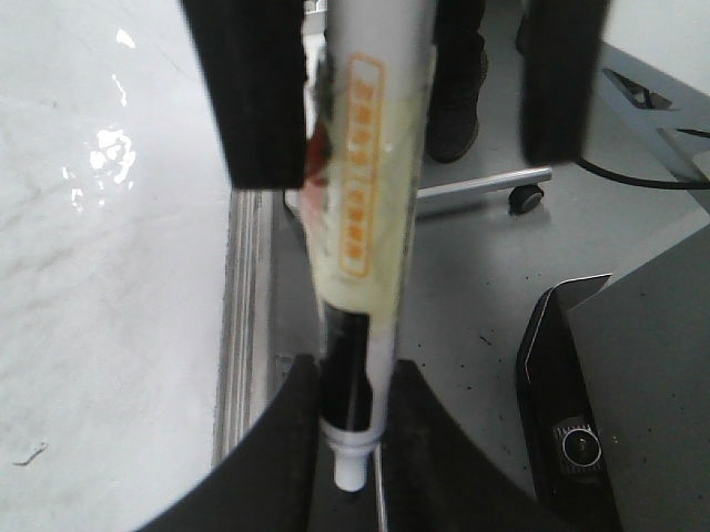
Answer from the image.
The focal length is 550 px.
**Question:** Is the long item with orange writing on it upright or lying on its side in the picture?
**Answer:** Roughly upright

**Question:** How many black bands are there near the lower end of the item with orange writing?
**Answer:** There is one black band.

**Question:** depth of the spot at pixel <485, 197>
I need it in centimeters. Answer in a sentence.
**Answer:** The spot at pixel <485, 197> is at a depth of 112.7 cm.

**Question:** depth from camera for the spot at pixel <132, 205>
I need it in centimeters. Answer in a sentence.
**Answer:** From the lens, the spot at pixel <132, 205> is about 20.9 cm away.

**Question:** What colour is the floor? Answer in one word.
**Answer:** Grey

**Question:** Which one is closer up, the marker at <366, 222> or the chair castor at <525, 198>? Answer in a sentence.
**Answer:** Of the chair castor at <525, 198> and the marker at <366, 222>, the one nearer the lens is the marker.

